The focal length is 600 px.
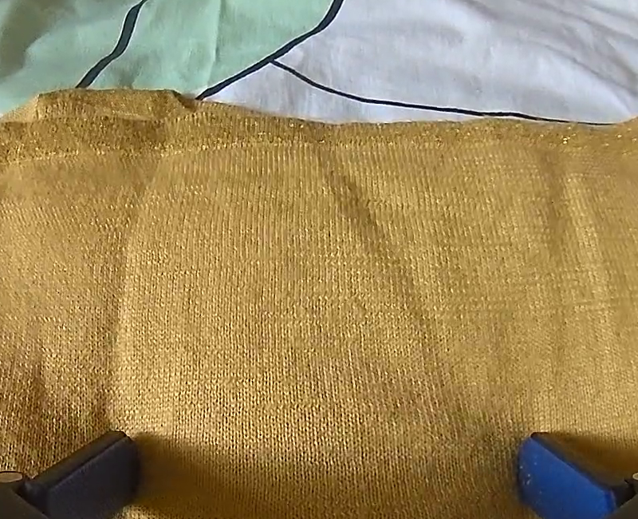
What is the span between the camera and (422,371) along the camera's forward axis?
0.450 feet

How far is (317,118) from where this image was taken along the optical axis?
20.2cm

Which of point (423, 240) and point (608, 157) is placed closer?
point (423, 240)

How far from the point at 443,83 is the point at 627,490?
0.163m

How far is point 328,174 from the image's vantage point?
177 mm

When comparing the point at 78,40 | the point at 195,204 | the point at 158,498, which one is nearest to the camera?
the point at 158,498

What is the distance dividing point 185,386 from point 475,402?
68mm

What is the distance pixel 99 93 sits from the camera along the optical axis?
20.6 cm

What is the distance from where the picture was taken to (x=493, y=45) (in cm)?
22.5

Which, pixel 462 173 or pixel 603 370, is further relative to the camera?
pixel 462 173

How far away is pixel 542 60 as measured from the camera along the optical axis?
221 millimetres

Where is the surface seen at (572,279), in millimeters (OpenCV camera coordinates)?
(69, 5, 151)

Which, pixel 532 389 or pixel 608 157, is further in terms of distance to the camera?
pixel 608 157

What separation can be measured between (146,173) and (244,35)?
0.087 metres

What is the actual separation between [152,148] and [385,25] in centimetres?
11.0

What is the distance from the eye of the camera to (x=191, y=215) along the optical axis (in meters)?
0.167

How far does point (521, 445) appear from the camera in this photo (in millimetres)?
126

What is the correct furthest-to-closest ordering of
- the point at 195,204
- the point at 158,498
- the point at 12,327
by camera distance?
the point at 195,204 → the point at 12,327 → the point at 158,498

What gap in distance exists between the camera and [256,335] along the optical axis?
0.143 metres

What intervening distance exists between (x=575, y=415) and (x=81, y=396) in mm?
119

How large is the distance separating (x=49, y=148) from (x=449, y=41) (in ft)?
0.517

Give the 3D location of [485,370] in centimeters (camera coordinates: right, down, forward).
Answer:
(4.0, 2.6, 13.7)

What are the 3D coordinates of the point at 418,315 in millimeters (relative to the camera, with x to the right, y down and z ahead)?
(25, 14, 146)
